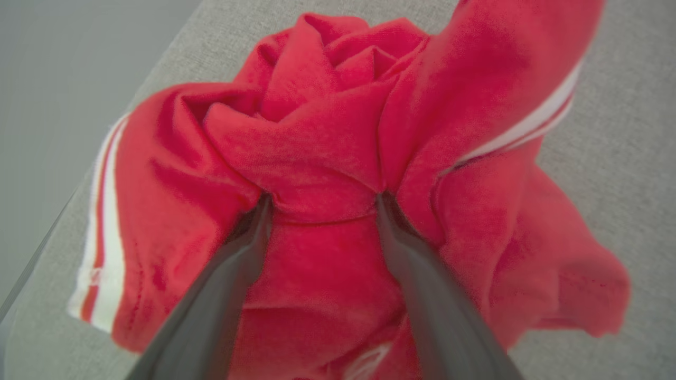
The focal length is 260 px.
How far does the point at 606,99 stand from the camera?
0.394 feet

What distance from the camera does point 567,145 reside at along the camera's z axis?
117 mm

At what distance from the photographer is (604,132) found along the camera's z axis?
117mm

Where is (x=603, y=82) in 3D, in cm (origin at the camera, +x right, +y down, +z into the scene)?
(13.4, -5.0, 12.2)

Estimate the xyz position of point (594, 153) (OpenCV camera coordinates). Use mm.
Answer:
(121, -13, 115)

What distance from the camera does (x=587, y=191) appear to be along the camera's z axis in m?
0.113

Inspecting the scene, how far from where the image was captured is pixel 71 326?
0.142 m

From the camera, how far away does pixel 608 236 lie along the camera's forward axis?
108mm

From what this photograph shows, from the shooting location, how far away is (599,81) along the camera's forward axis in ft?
0.401

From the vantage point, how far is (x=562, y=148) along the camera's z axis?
11.7 centimetres

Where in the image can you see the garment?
(327, 159)
